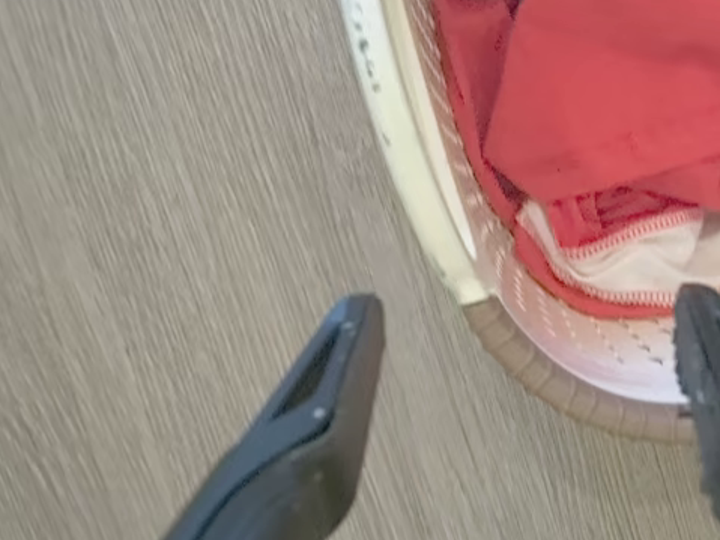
Query: Taking 0.4m as the threshold, is the spot at (568,60) beyond it from the camera?
Result: no
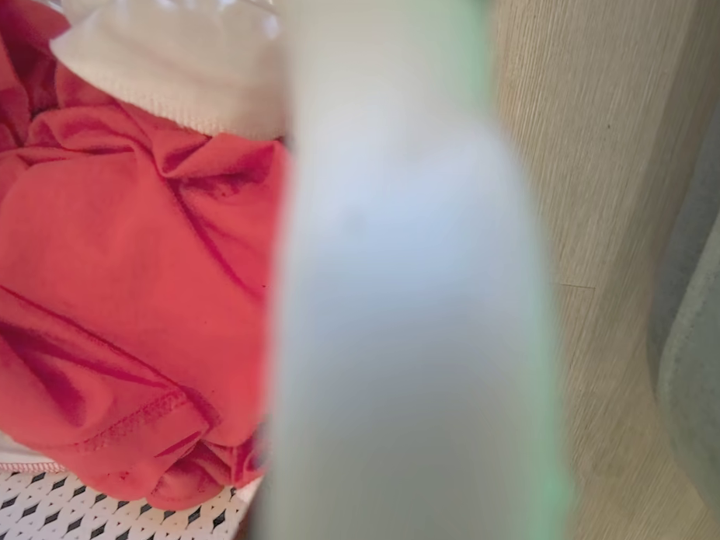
Query: Taking 0.2m as the threshold, is the spot at (609,96) beyond it from the camera?
Result: yes
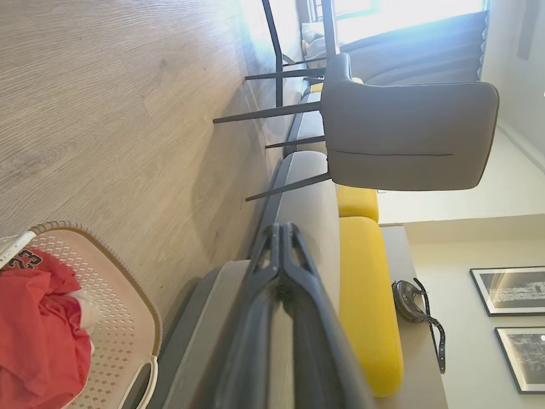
Query: Taking 0.8m as the threshold, is the spot at (524,380) beyond it from the camera?
Result: yes
